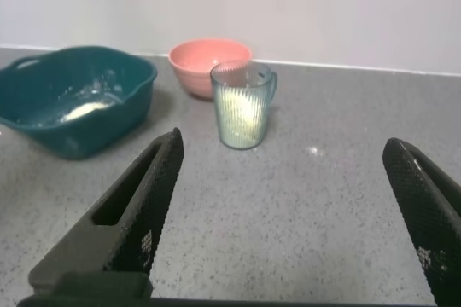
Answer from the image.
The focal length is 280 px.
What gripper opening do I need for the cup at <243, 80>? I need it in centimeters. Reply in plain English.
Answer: Edge to edge, the cup at <243, 80> spans 7.5cm.
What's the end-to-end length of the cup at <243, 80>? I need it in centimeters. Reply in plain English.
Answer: The object referred to as the cup at <243, 80> is roughly 13.1cm long.
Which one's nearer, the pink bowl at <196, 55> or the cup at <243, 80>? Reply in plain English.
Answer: In the comparison between the pink bowl at <196, 55> and the cup at <243, 80>, the closer to the camera is the cup.
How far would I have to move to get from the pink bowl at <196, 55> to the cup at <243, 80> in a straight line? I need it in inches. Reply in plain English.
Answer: The real-world distance between the pink bowl at <196, 55> and the cup at <243, 80> is approximately 6.8in.
